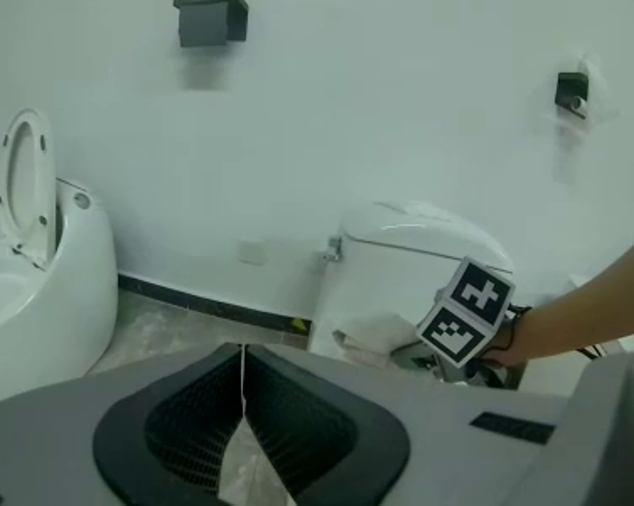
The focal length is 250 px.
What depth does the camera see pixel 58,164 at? 65.0 cm
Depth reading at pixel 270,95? 61.2 cm
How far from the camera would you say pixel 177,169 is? 70.2 cm
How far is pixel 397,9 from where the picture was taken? 50.8 cm
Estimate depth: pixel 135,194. 73.9 cm
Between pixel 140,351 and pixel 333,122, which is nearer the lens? pixel 333,122
